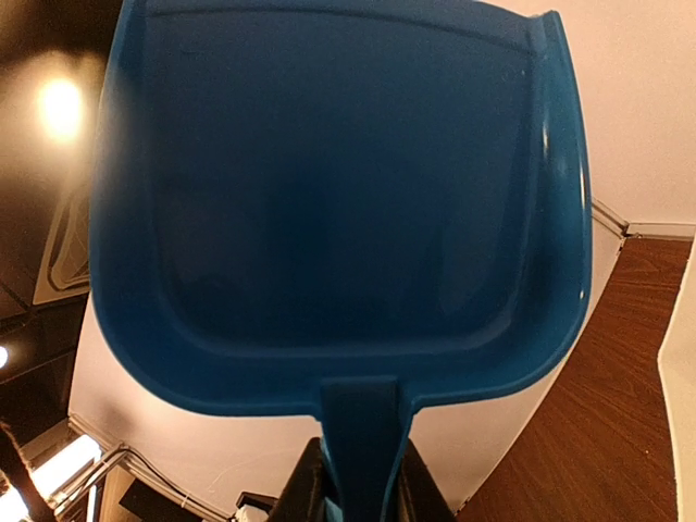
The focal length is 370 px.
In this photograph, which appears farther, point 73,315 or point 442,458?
point 73,315

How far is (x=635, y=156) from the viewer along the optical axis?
0.37 m

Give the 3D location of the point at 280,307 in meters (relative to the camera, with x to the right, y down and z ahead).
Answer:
(-0.018, 0.012, 0.089)

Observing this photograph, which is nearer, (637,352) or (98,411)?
(637,352)

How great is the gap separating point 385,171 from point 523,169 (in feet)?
0.14

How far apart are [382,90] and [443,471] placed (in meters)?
0.76

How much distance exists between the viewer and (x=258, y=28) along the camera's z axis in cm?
8.2

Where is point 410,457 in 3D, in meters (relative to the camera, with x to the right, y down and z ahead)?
(0.012, 0.040, 0.067)

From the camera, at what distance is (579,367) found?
0.54m

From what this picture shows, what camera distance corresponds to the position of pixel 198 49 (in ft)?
0.26

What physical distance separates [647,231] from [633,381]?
26.7 centimetres

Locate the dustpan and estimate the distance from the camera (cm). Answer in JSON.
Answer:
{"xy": [336, 197], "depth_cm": 9.0}

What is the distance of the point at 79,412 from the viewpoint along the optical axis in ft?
2.40

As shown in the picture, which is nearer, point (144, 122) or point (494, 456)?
point (144, 122)

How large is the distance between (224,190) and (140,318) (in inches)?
1.43

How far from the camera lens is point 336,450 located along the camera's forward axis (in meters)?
0.07

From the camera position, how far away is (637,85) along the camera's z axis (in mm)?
272

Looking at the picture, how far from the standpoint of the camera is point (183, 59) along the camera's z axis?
80mm
